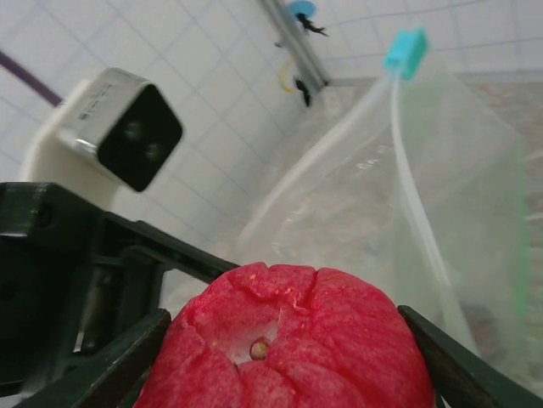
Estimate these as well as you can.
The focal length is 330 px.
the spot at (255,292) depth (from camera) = 8.6 cm.
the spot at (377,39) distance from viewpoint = 61.5 cm.
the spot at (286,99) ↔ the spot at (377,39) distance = 24.3 cm.
